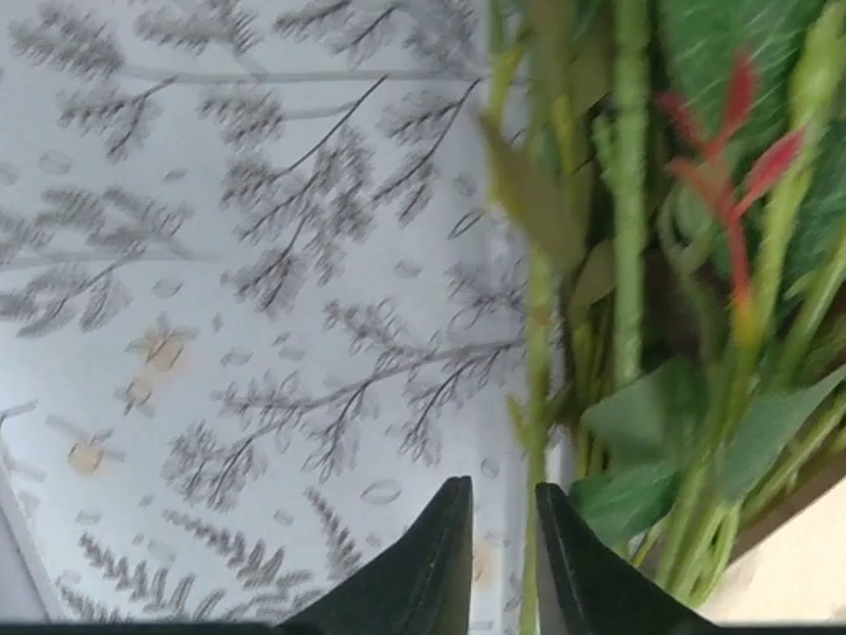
Q: Panning which way, right or left, would carry the green stem at pixel (x=628, y=227) out of view before it ever reaches the centre?
A: Left
Q: Suppose two copies of the broad leaf at pixel (x=623, y=500) slid sideways at the same speed in opposite directions. Which way, right or left, is the one that exits the photo first going?
A: Right
